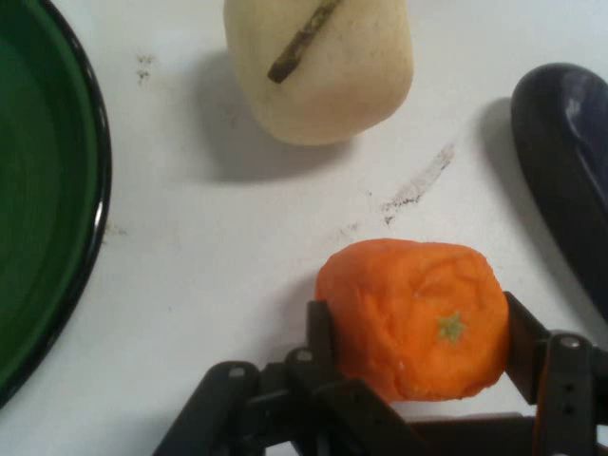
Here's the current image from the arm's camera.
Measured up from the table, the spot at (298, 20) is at 7.6cm.
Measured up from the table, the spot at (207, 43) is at 0.0cm.
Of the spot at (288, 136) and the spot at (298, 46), the spot at (298, 46) is higher.
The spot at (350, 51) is 7.4cm above the table.
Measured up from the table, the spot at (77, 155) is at 2.3cm.
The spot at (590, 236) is 2.6cm above the table.
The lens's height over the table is 23.3cm.
